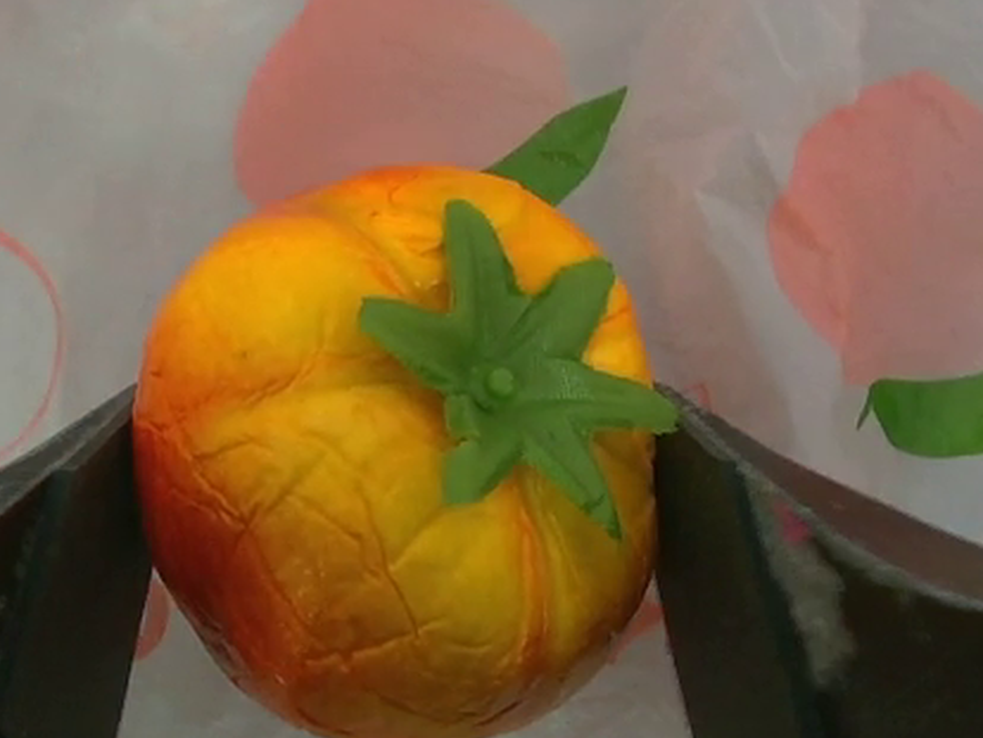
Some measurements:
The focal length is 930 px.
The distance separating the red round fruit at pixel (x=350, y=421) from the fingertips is 1.7 inches.
